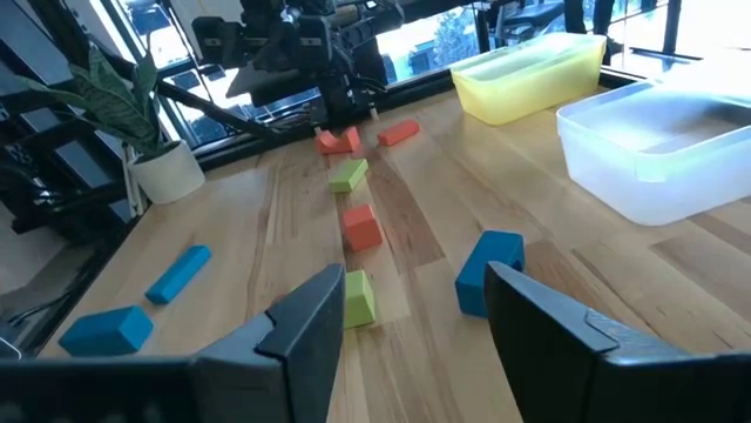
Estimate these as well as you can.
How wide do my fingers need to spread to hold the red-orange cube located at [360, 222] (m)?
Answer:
Something like 0.03 m.
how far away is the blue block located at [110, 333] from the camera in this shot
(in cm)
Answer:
The camera is 32 cm from the blue block located at [110, 333].
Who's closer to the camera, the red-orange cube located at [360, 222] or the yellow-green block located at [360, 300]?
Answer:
It looks like the yellow-green block is nearer.
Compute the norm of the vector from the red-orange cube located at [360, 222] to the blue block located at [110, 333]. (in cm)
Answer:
~23 cm
